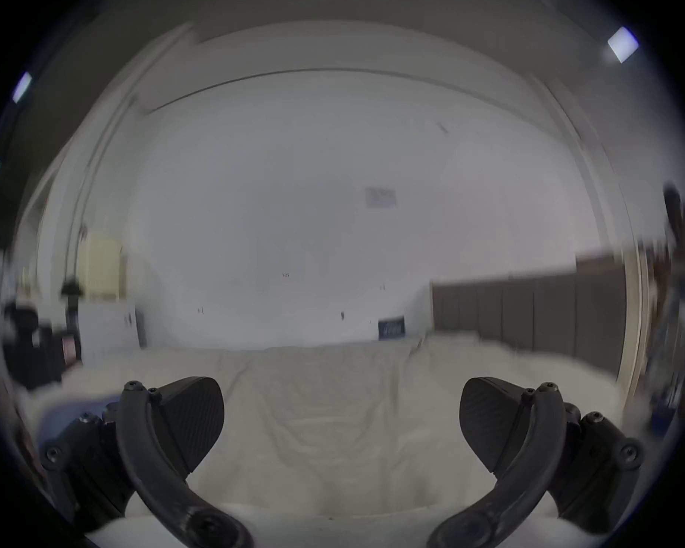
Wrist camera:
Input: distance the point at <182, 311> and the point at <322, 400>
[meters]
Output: About 1.27 m
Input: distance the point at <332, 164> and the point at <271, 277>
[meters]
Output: About 0.91 m
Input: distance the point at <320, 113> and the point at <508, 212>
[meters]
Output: About 1.91 m
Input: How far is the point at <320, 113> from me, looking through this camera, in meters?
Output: About 1.46 m
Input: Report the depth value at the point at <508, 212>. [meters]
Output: About 1.53 m
